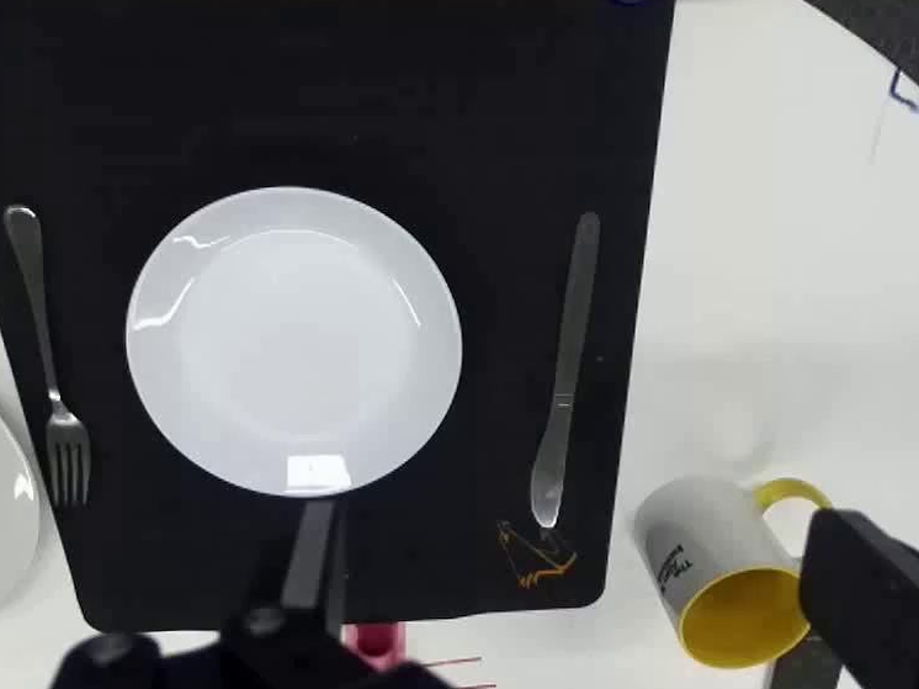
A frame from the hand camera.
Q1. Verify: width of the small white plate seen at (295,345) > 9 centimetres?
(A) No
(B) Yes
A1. B

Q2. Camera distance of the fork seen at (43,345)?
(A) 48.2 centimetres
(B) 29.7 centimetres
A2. A

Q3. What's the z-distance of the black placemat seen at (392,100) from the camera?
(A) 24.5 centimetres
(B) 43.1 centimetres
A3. B

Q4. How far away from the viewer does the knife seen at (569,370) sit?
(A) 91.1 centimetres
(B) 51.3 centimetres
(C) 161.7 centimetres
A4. B

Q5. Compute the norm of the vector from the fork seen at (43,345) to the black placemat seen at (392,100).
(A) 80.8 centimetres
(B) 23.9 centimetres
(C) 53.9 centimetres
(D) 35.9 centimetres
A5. B

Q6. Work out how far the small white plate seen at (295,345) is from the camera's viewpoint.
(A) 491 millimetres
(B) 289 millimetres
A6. A

